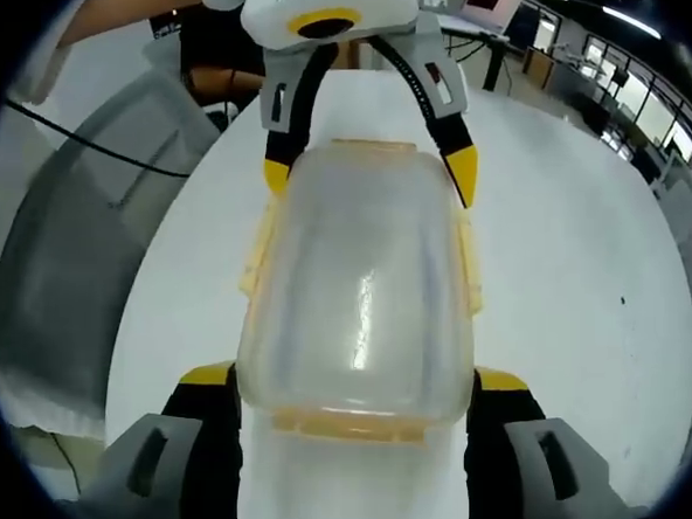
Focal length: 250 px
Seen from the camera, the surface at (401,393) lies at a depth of 80 millimetres.
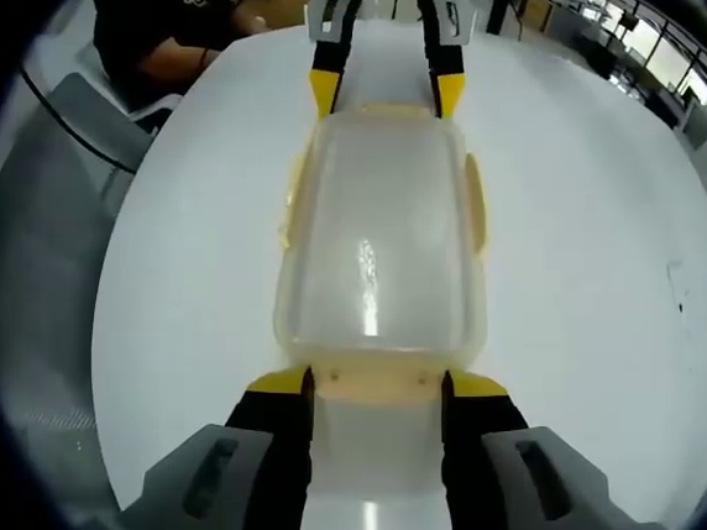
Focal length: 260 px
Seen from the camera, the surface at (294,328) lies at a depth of 126 millimetres.
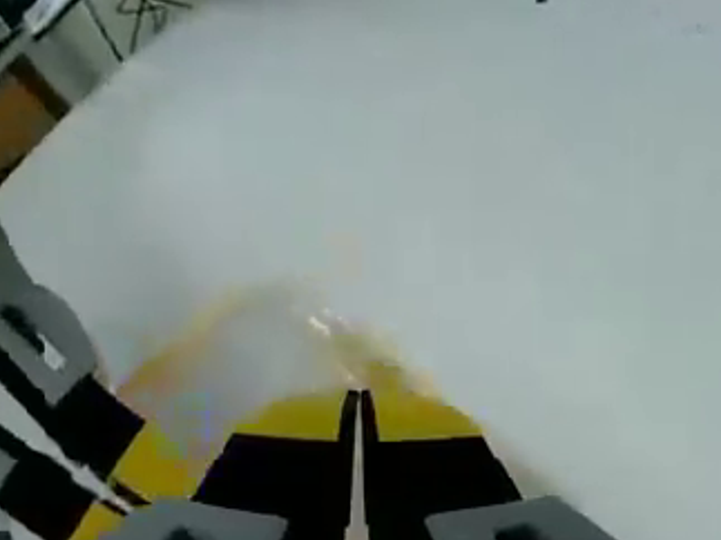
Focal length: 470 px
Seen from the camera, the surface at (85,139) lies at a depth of 491 millimetres.
